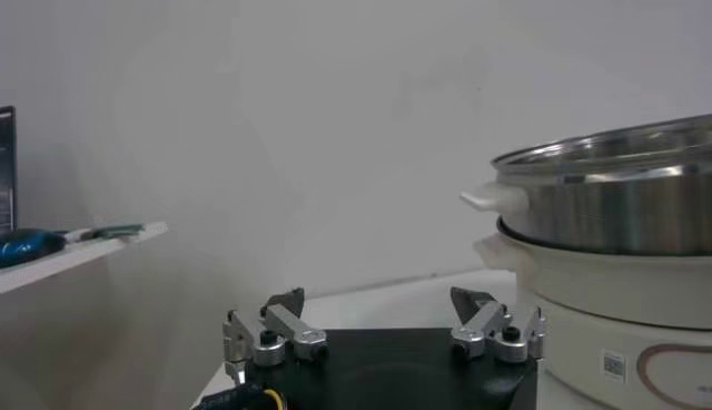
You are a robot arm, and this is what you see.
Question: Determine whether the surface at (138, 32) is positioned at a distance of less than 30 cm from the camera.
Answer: No.

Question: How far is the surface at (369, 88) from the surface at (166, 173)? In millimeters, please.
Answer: About 423 mm.

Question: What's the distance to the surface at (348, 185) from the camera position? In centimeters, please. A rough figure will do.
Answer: About 69 cm.

